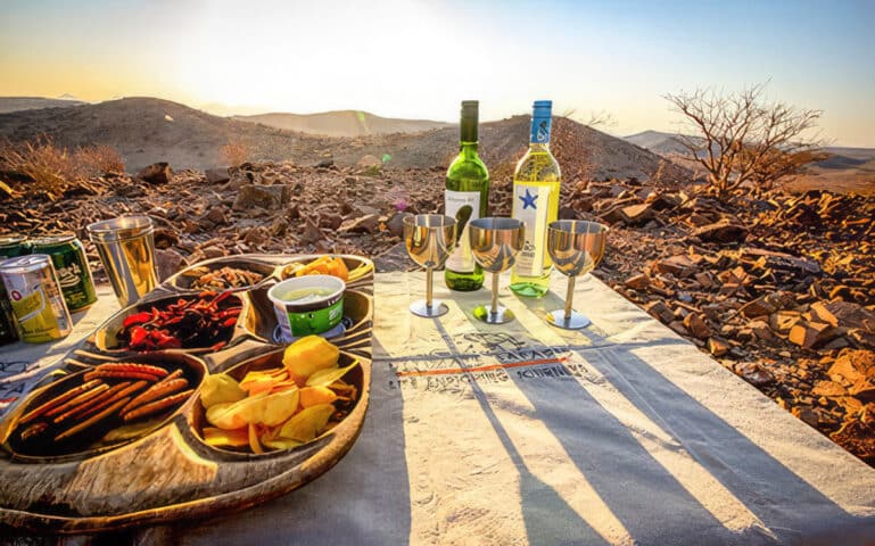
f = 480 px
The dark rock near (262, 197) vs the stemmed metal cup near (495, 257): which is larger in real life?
the dark rock
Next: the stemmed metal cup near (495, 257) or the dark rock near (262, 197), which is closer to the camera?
the stemmed metal cup
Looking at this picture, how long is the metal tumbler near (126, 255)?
12.7 centimeters
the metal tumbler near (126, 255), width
8.2 centimeters
